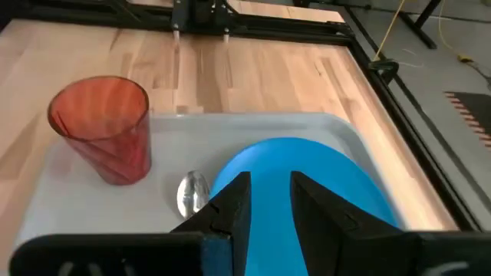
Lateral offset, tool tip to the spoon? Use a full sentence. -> Compared with the fingertips, the spoon sits off to the side by 0.081 m to the left.
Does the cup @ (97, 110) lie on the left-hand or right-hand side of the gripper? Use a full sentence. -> Relative to the end effector, the cup falls on the left.
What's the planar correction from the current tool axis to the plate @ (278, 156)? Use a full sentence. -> The alignment correction needed for the plate @ (278, 156) in the end effector's frame is 0.030 m to the right and 0.098 m down.
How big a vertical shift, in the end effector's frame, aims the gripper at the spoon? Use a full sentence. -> Measured in the wrist cam image, the spoon's vertical distance from the end effector's aim line is 0.113 m down.
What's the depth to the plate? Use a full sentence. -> Along the camera's viewing axis, the plate is 0.365 m out.
